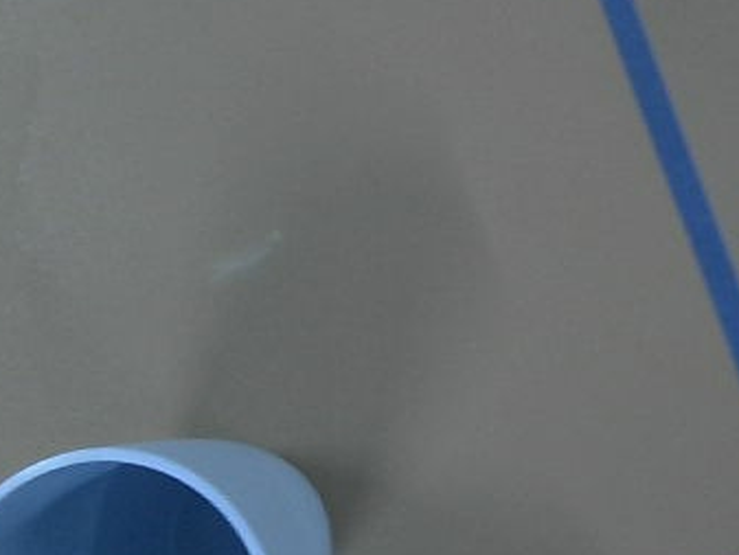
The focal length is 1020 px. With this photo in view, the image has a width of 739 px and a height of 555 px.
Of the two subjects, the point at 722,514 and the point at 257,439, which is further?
the point at 257,439

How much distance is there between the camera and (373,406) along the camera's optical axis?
333mm

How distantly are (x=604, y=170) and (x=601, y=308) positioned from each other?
45 millimetres

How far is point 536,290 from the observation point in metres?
0.325

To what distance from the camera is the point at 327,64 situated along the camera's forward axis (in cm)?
34.2

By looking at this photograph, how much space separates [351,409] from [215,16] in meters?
0.140

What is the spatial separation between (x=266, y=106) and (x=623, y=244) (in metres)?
0.127

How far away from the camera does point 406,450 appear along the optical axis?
33.0 cm

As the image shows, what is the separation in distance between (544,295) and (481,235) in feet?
0.092

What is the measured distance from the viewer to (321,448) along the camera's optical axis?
33.5 cm

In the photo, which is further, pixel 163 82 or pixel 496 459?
pixel 163 82

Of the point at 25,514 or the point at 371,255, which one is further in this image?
the point at 371,255

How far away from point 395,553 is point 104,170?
0.526 feet

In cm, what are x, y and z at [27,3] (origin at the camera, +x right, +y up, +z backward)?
(-11.8, 9.5, -36.2)

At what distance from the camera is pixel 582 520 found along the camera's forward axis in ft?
1.047

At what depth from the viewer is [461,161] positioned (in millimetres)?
332

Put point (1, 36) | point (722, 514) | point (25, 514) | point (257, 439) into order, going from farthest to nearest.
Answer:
point (1, 36) > point (257, 439) > point (722, 514) > point (25, 514)

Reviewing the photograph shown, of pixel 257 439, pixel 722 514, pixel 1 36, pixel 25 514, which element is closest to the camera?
pixel 25 514

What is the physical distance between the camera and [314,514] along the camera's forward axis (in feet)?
1.023

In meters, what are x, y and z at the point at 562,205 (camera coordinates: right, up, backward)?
(0.062, 0.023, -0.325)

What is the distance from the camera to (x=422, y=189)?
1.095 feet

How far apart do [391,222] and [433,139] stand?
0.031 meters

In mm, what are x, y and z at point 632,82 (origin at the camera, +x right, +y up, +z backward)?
(85, 63, -323)
